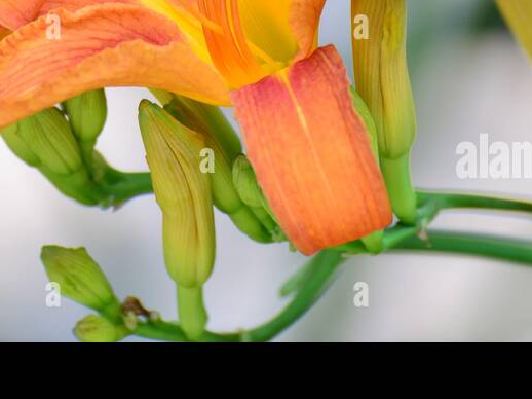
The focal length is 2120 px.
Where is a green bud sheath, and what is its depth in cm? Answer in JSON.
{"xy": [180, 194], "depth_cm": 38.7}
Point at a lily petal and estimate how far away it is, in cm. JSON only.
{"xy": [67, 73], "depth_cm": 34.0}
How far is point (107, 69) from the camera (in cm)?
34.3
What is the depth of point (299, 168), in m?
0.346
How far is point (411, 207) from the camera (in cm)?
39.1
